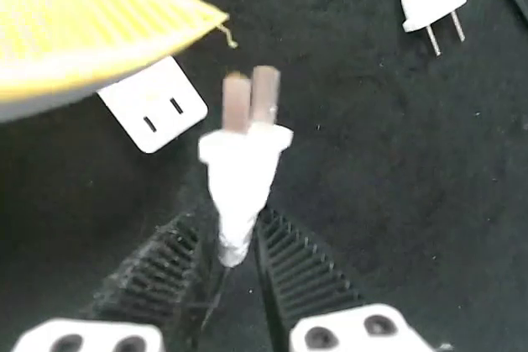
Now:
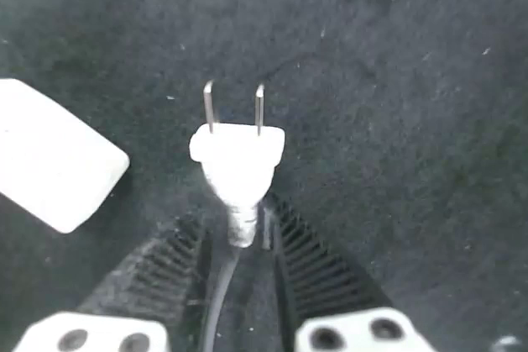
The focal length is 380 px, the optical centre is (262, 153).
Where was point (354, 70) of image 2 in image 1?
[394, 97]
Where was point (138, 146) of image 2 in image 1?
[220, 103]
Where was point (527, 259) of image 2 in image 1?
[471, 278]
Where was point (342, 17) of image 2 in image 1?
[396, 58]
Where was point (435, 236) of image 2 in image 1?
[414, 241]
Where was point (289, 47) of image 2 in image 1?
[356, 66]
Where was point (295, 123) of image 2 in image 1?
[343, 123]
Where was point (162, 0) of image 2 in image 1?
[282, 2]
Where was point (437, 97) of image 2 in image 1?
[441, 135]
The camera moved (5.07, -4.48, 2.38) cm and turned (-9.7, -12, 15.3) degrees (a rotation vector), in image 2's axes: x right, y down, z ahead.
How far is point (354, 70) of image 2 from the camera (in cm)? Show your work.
In image 1: (394, 97)
Lens distortion: small
Without the rotation = (394, 97) rotated by (9.7, 12, -15.3) degrees = (468, -30)
Shift in x = 468 − 354 = 114 px
Pixels from centre = 468 − 262 = 206 px
Depth = (focal length × move right − pixels from centre × move ahead) / shift = (380 × 5.07 − 206 × 2.38) / 114 = (1926.6 − 490.28) / 114 = 1436.32 / 114 = 12.6 cm
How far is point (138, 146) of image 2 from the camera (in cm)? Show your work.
In image 1: (220, 103)
Lens distortion: small
Without the rotation = (220, 103) rotated by (9.7, 12, -15.3) degrees = (278, 39)
Shift in x = 278 − 138 = 140 px
Pixels from centre = 278 − 262 = 16 px
Depth = (focal length × move right − pixels from centre × move ahead) / shift = (380 × 5.07 − 16 × 2.38) / 140 = (1926.6 − 38.08) / 140 = 1888.52 / 140 = 13.5 cm
